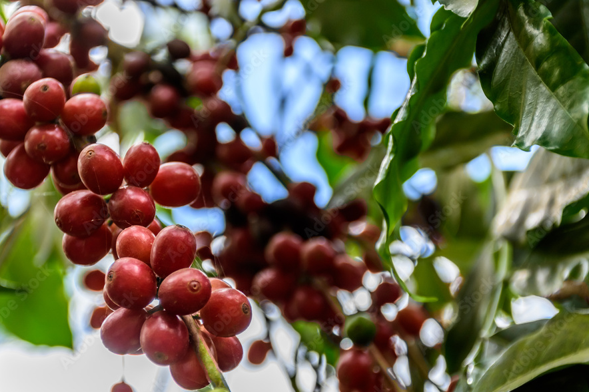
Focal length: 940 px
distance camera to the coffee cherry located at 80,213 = 272 mm
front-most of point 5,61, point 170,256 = Point 170,256
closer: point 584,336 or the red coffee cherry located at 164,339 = The red coffee cherry located at 164,339
